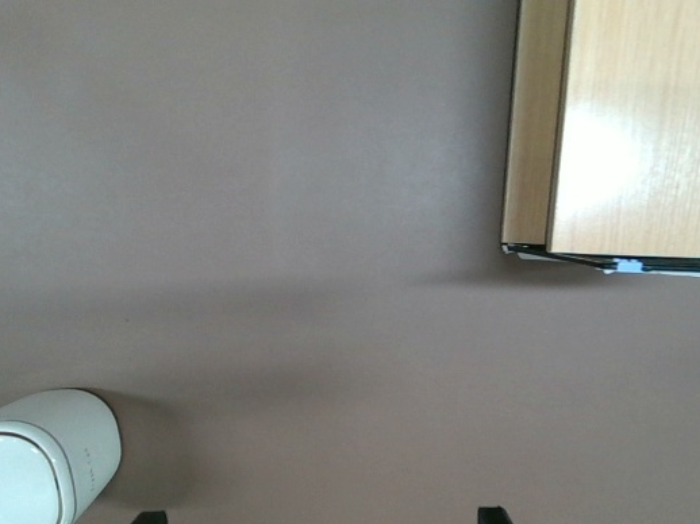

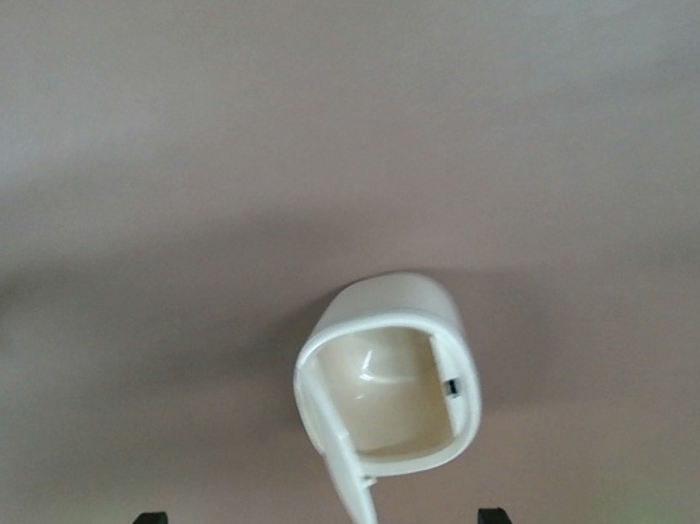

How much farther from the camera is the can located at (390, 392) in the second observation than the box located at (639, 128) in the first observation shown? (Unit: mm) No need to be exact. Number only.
93

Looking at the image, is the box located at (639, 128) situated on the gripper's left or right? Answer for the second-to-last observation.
right

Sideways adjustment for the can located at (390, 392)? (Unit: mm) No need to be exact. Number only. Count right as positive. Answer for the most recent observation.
+35

